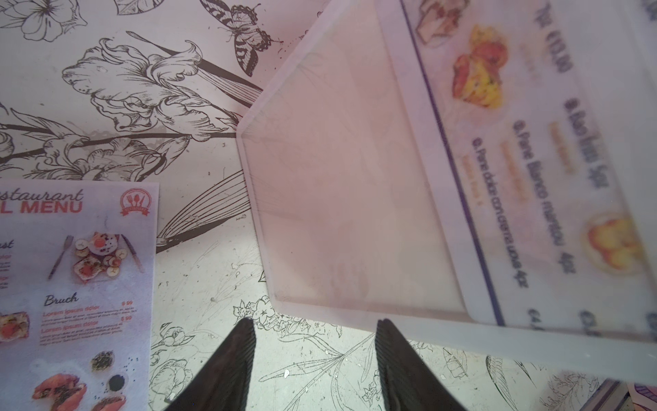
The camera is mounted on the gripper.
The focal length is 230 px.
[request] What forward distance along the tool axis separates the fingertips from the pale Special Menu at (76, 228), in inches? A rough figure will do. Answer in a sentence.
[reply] The forward offset of the pale Special Menu at (76, 228) from the gripper's fingertips along the gripper's pointing direction is 3 in.
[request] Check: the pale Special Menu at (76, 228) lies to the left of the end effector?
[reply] yes
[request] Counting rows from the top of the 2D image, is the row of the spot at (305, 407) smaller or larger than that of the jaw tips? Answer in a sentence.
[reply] The row number is larger for the spot at (305, 407).
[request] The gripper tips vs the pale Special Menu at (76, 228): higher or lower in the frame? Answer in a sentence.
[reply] The gripper tips are lower in the frame.
